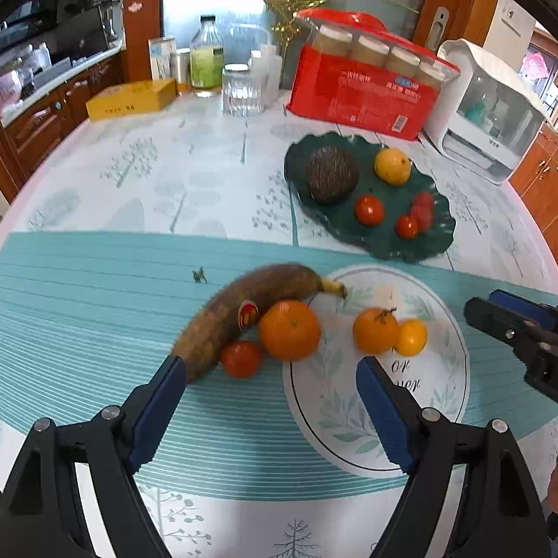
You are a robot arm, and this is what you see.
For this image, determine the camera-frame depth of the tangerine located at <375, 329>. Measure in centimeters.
19 cm, roughly.

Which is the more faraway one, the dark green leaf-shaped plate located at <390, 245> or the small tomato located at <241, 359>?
Farther: the dark green leaf-shaped plate

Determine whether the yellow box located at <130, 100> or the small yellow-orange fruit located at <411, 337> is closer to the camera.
The closer one is the small yellow-orange fruit.

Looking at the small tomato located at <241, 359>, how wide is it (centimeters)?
I'd put it at 3 cm.

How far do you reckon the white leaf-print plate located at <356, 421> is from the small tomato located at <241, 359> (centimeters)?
roughly 11 cm

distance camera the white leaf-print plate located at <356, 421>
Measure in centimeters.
19 cm.

